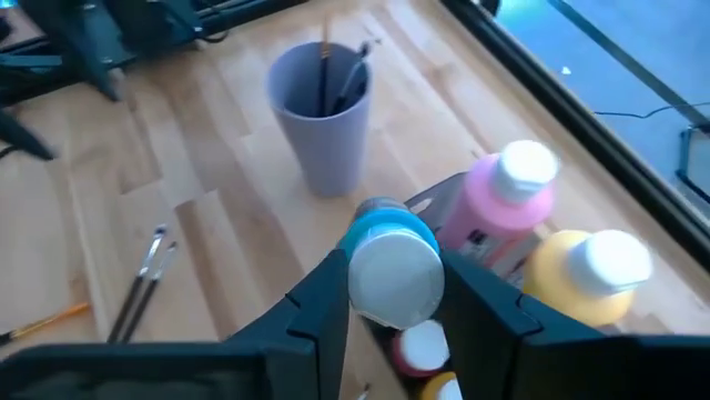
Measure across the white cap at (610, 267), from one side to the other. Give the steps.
Physical size ~ 2.7 cm
Opposite edges: (601, 231), (617, 292)
Size in the image = sqrt((617 - 601)**2 + (292 - 231)**2) = 63 px
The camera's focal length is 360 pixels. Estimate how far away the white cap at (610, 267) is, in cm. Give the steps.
Depth = focal length * physical size / size in the image = 360 * 2.7 / 63 = 15.4 cm
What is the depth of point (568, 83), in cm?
152.2
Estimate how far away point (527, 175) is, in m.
0.18
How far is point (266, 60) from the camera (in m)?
0.44
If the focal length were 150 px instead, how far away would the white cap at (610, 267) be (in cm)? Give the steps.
Depth = focal length * physical size / size in the image = 150 * 2.7 / 63 = 6.4 cm
